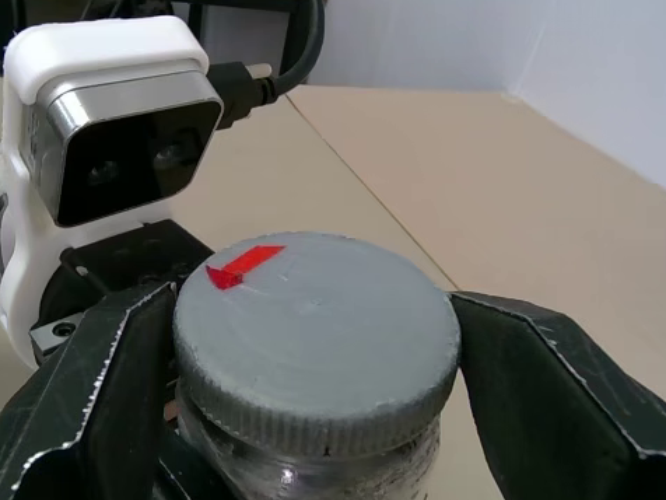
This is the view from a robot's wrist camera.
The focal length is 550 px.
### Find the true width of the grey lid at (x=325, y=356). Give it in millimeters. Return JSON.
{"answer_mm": 46}

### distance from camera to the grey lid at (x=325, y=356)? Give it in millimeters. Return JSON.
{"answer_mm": 87}

